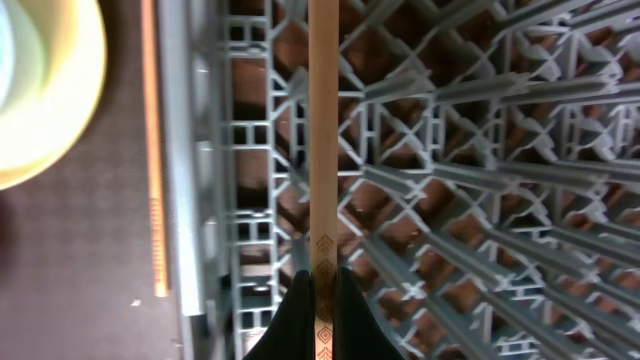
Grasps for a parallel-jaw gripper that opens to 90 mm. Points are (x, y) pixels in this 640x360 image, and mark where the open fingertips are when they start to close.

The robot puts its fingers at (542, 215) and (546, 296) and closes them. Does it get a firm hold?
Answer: Yes

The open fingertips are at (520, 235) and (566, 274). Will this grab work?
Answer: Yes

